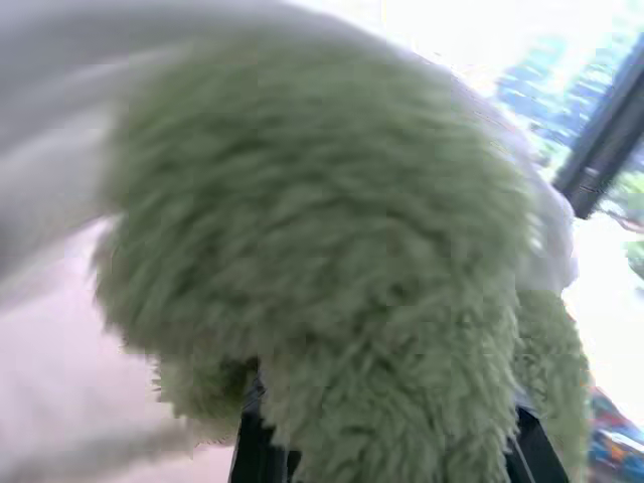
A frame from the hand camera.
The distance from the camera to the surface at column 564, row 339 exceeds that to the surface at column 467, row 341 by 3.9 cm.
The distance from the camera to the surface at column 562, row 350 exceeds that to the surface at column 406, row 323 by 4.0 cm.
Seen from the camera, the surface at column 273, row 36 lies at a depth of 6.8 cm.
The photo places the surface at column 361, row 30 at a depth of 7.0 cm.
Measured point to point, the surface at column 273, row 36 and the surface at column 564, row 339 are 9.5 cm apart.
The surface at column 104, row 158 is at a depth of 6.3 cm.
